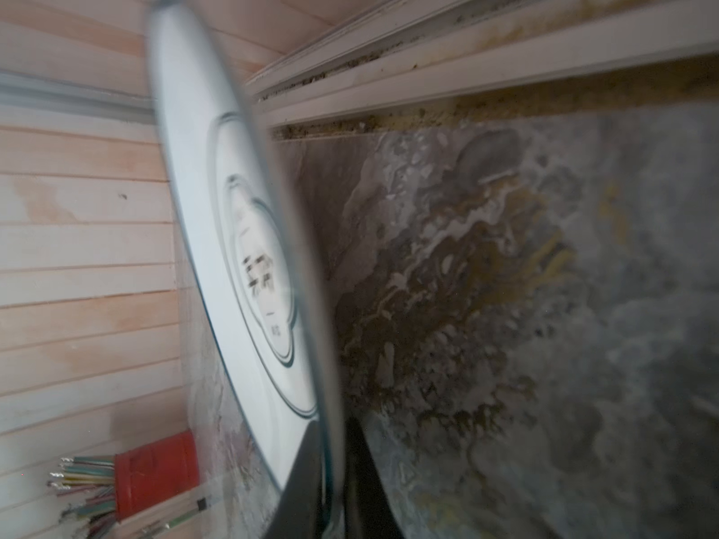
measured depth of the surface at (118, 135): 0.434 m.
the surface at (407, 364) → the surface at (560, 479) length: 0.042 m.
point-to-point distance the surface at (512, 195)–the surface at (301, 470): 0.073 m.
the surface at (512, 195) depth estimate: 0.068 m.
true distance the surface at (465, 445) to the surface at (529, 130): 0.073 m.
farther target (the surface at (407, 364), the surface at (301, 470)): The surface at (407, 364).
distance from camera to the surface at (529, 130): 0.065 m.
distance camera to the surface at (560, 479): 0.066 m.
